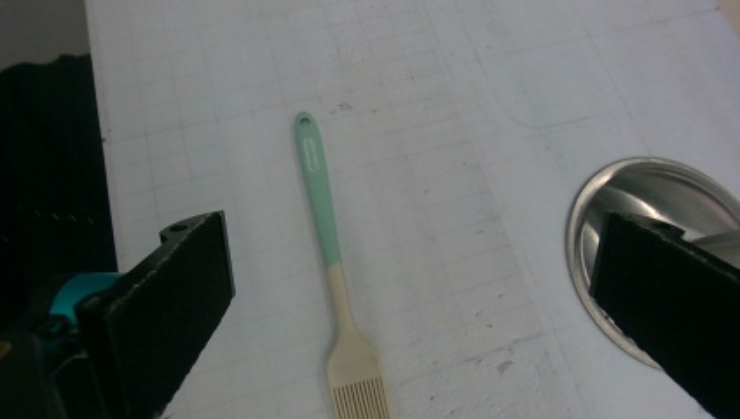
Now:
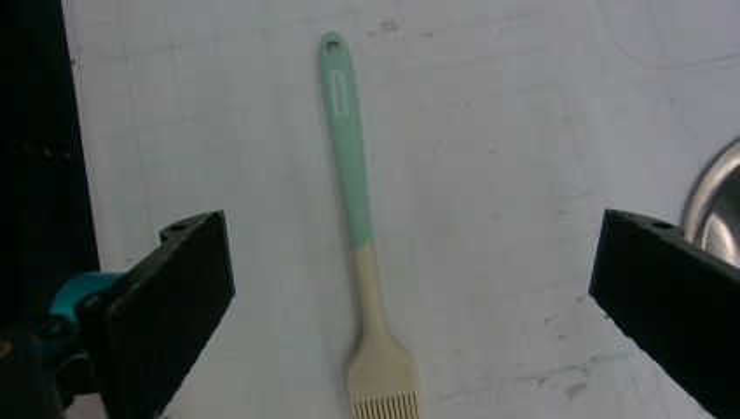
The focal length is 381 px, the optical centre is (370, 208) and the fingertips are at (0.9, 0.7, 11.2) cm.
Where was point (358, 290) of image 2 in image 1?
[332, 300]
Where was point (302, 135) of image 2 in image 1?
[284, 186]
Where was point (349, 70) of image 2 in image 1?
[317, 138]
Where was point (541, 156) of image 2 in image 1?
[462, 192]
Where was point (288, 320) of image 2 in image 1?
[278, 328]
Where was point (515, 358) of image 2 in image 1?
[457, 345]
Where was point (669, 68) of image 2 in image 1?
[543, 128]
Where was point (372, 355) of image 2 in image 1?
[345, 349]
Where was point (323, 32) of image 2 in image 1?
[297, 112]
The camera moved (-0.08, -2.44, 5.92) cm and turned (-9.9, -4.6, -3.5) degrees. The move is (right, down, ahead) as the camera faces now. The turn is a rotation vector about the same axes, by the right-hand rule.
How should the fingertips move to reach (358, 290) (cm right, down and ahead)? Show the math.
Match in image 1: (332, 300)
Lens distortion: small
Corrected for the turn = (332, 300) rotated by (9.9, 4.6, 3.5) degrees = (360, 231)
Disparity in y = 231 - 290 = -59 px
Pixels from centre = 231 - 208 = 23 px
Depth = (focal length × move down - pixels from centre × move ahead) / disparity = (381 × (-2.44) - 23 × 5.92) / (-59) = (-929.64 - 136.16) / (-59) = -1065.8 / (-59) = 18.1 cm
Right of the camera = (x - centre x) × depth / focal length = (358 - 370) × 18.1 / 381 = -0.6 cm
Down from the camera = (y - centre y) × depth / focal length = (290 - 208) × 18.1 / 381 = 3.9 cm
Offset = (right, down, depth) - fingertips = (-0.6, 3.9, 18.1) - (0.9, 0.7, 11.2) = (-1.5, 3.2, 6.9) cm
Between the fingers? no
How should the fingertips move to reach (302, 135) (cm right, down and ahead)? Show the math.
Match in image 1: (284, 186)
Lens distortion: small
Corrected for the turn = (284, 186) rotated by (9.9, 4.6, 3.5) degrees = (317, 115)
Disparity in y = 115 - 135 = -20 px
Pixels from centre = 115 - 208 = -93 px
Depth = (focal length × move down - pixels from centre × move ahead) / disparity = (381 × (-2.44) - (-93) × 5.92) / (-20) = (-929.64 - (-550.56)) / (-20) = -379.08 / (-20) = 19.0 cm
Right of the camera = (x - centre x) × depth / focal length = (302 - 370) × 19.0 / 381 = -3.4 cm
Down from the camera = (y - centre y) × depth / focal length = (135 - 208) × 19.0 / 381 = -3.6 cm
Offset = (right, down, depth) - fingertips = (-3.4, -3.6, 19.0) - (0.9, 0.7, 11.2) = (-4.3, -4.3, 7.8) cm
Between the fingers? no
